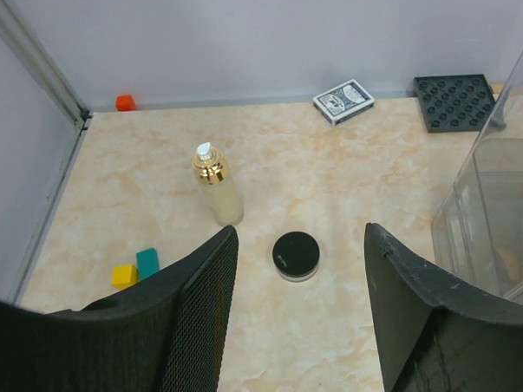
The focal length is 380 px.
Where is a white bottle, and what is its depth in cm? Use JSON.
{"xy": [212, 168], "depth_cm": 44.1}
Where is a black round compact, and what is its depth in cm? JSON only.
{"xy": [296, 252], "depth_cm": 49.1}
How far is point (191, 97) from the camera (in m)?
0.711
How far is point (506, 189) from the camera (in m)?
0.321
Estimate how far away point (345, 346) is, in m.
0.450
